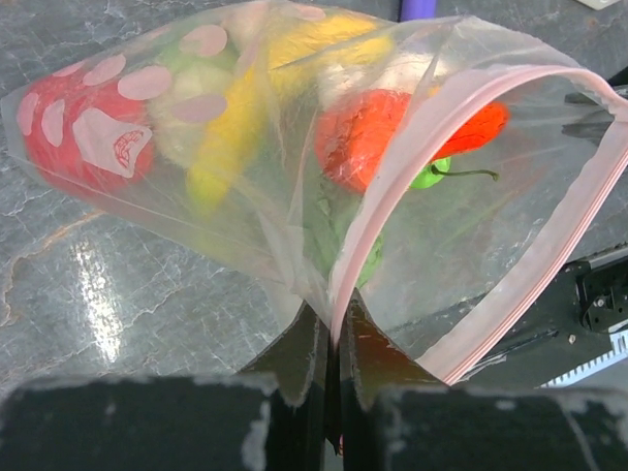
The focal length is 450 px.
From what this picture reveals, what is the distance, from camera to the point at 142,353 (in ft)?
1.164

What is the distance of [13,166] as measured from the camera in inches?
13.07

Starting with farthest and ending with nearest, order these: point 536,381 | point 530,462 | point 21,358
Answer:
point 536,381 → point 21,358 → point 530,462

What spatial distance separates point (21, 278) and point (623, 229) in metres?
0.618

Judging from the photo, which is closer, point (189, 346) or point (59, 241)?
point (59, 241)

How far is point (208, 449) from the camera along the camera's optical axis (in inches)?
1.21

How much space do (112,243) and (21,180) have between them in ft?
0.245

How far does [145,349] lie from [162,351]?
0.043 ft

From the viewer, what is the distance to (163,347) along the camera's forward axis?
1.180ft

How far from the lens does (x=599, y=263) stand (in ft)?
1.651

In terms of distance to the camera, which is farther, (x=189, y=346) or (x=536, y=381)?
(x=536, y=381)

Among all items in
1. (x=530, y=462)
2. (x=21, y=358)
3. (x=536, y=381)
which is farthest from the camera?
(x=536, y=381)

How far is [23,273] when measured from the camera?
33.2 cm

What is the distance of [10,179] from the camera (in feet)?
1.087

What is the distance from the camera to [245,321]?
0.379m

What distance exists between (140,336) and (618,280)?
511 mm

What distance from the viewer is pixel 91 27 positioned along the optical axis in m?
0.348

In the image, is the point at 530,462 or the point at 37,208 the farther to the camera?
the point at 37,208

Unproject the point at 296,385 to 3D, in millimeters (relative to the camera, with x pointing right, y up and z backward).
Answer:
(-3, -24, -72)

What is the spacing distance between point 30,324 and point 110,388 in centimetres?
35.7

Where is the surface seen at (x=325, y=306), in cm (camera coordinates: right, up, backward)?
(0.3, -1.9, -11.7)

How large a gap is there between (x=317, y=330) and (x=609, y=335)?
0.539 metres

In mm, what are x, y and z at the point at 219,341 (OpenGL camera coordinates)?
(-77, -87, -372)
